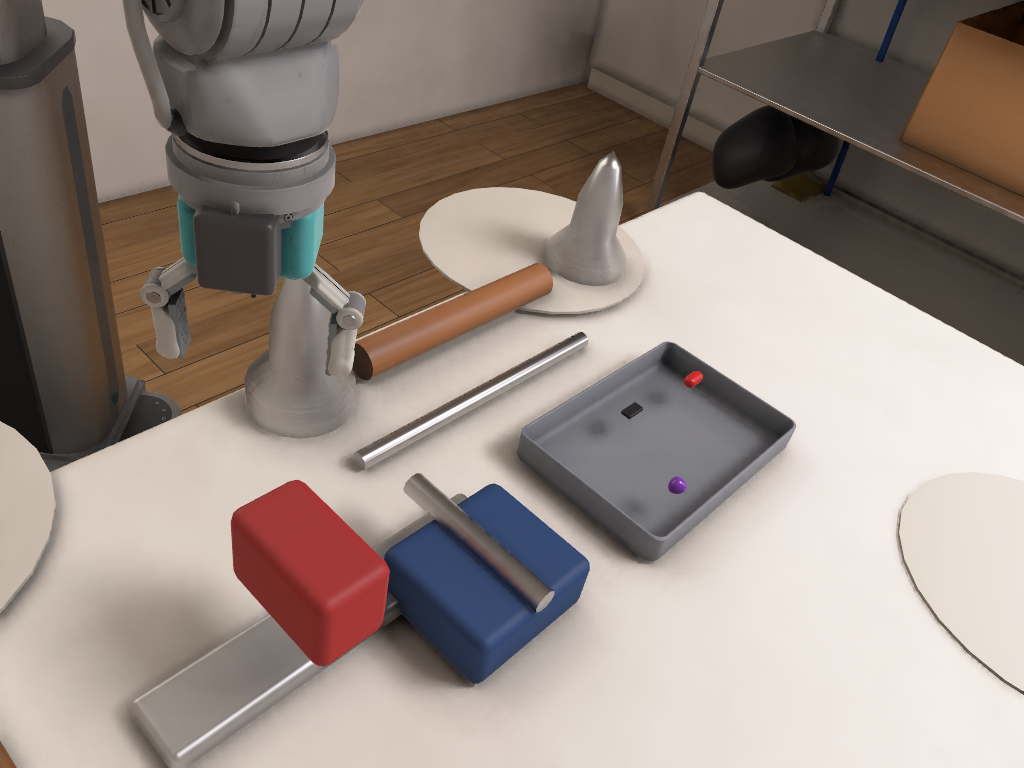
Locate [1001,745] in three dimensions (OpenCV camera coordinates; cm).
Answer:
(33.7, 24.9, 59.4)

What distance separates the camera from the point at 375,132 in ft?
10.218

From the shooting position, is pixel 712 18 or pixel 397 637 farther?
pixel 712 18

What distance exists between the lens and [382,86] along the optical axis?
301.8 centimetres

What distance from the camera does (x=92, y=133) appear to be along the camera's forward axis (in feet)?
7.717

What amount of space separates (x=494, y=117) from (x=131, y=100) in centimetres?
144.6

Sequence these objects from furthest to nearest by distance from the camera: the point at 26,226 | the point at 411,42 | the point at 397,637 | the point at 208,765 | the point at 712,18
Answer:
the point at 411,42 → the point at 712,18 → the point at 26,226 → the point at 397,637 → the point at 208,765

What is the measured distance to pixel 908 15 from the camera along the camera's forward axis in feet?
9.417

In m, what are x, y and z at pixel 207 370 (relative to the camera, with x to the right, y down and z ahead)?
(-0.716, -0.032, 2.028)

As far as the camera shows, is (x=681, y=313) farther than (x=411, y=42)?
No

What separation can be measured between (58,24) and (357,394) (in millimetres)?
773

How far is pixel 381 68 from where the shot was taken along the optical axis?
9.743 feet

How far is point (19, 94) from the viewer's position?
1.033 meters

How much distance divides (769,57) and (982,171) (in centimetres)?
79.7

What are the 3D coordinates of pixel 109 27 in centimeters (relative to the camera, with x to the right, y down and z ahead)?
(-104.1, -92.2, 223.0)

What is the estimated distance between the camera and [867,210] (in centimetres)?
317.3

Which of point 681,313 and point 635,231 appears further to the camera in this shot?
point 635,231

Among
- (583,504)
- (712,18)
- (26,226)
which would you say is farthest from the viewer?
(712,18)

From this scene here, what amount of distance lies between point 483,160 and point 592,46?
3.441 ft

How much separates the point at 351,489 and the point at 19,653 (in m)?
0.241

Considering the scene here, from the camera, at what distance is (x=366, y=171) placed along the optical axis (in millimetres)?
2895

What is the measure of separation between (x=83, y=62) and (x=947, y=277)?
268.8 cm

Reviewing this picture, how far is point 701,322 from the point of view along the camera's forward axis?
0.932m
